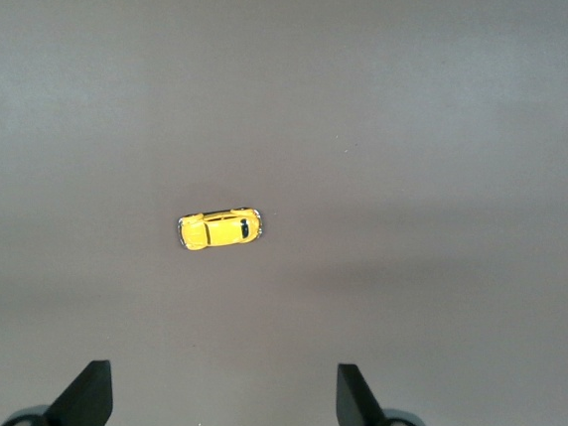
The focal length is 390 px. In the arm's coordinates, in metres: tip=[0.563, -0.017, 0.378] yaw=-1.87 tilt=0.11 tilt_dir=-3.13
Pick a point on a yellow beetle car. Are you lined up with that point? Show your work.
Yellow beetle car: at (235, 225)
Spot straight below the gripper: (232, 220)
Error right in the picture ≈ 0.003 m
Error up in the picture ≈ -0.007 m
Picture right, in the arm's axes = (cos(yaw), sin(yaw)) = (cos(-1.87), sin(-1.87)) = (-0.295, -0.956)
Picture up, in the arm's axes = (-sin(yaw), cos(yaw)) = (0.956, -0.295)
Move = error right * picture right + error up * picture up = 0.003 * (-0.295, -0.956) + (-0.007) * (0.956, -0.295) = (-0.008, -0.001) m
Goal = tip + move = (0.563, -0.017) + (-0.008, -0.001) = (0.555, -0.018) m
Length of the move = sqrt((-0.008)^2 + (-0.001)^2) = 0.008 m
Lined up (within 0.02 m)? 0.008 < 0.02, so yes
